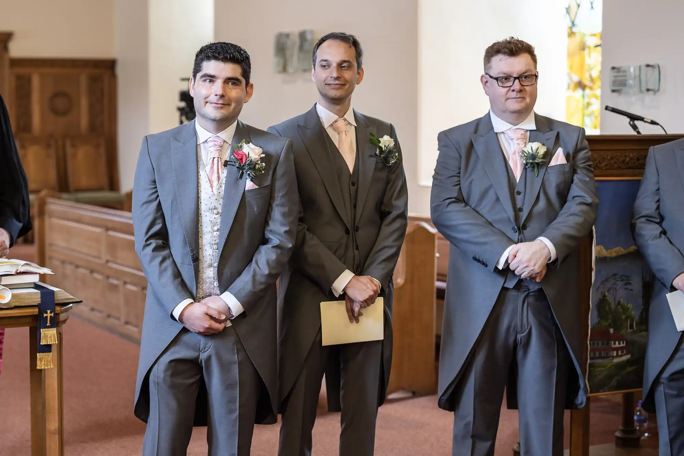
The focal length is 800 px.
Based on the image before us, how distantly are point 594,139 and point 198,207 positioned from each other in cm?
161

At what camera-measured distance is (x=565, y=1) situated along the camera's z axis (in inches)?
284

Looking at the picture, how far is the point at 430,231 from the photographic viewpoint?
491cm

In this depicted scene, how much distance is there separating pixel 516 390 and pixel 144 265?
145 cm

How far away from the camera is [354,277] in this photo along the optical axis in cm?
276

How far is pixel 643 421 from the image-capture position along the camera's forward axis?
4094mm

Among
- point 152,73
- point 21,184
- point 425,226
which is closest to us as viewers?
point 21,184

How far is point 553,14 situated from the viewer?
7281 mm

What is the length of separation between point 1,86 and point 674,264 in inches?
436

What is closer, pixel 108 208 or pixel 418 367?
pixel 418 367

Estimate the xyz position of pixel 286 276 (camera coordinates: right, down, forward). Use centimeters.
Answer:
(-20, 17, 286)

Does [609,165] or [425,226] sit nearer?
[609,165]

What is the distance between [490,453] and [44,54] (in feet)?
36.6

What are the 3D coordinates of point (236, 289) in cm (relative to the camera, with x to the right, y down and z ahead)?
(-34, 20, 253)

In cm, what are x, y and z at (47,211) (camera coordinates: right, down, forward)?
(-289, -16, 780)

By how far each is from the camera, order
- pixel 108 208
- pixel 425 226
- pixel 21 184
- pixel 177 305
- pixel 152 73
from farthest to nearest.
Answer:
pixel 152 73, pixel 108 208, pixel 425 226, pixel 21 184, pixel 177 305

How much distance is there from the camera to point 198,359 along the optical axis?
2.55 meters

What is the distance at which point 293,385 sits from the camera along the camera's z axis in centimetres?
277

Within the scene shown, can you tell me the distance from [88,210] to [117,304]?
0.99 m

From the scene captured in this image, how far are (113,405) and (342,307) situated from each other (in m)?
2.49

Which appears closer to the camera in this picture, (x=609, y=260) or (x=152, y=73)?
(x=609, y=260)

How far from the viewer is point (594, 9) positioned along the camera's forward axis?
22.9 ft

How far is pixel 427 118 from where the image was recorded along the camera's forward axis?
775 cm
